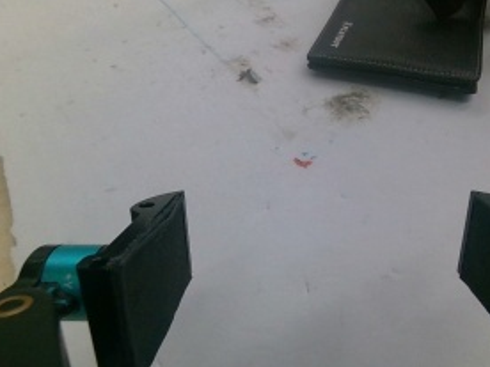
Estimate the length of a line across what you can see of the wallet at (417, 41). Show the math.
True span: about 9.8 cm
Opposite edges: (318, 35), (482, 46)
Span in pixels = sqrt((482 - 318)^2 + (46 - 35)^2) = 164 px
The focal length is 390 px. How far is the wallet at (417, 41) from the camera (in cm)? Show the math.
Depth = focal length * true span / span in pixels = 390 * 9.8 / 164 = 23.3 cm
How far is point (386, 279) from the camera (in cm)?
15.0
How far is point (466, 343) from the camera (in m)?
0.135
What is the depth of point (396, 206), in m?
0.172
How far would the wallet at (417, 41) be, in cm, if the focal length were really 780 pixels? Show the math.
Depth = focal length * true span / span in pixels = 780 * 9.8 / 164 = 46.6 cm
